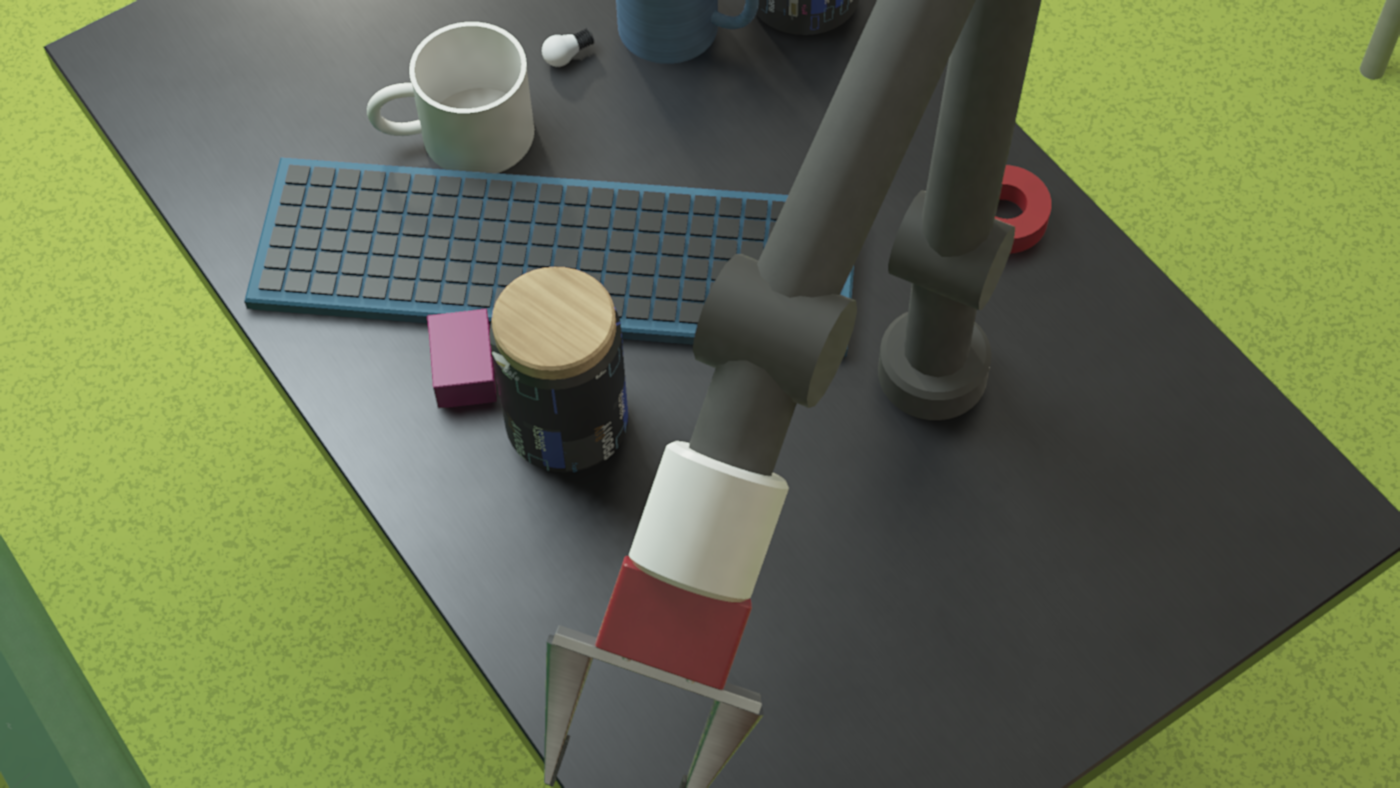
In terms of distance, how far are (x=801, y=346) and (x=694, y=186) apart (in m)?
0.572

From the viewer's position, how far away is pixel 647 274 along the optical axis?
1.534 m

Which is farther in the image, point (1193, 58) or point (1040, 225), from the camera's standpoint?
point (1193, 58)

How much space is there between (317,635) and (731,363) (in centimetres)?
112.4

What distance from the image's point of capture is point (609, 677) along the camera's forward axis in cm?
139.0

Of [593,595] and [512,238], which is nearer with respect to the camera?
[593,595]

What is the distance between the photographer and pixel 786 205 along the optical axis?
1.060m

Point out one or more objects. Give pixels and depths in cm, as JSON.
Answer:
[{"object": "bulb", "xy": [566, 47], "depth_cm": 163.9}, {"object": "block", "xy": [461, 359], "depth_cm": 148.3}]

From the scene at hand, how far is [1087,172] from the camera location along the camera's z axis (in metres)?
2.361

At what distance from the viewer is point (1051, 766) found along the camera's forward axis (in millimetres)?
1355

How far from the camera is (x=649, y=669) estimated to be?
1.074 m

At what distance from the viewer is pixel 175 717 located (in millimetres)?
2041

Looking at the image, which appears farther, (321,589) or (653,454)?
(321,589)

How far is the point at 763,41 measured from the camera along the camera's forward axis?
1665mm

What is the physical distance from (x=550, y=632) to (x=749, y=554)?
14.88 inches

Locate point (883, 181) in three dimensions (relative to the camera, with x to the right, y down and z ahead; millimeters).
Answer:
(90, -105, 1050)

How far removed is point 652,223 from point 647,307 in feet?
0.241

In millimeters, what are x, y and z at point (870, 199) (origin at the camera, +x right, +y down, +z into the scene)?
(84, -96, 1049)
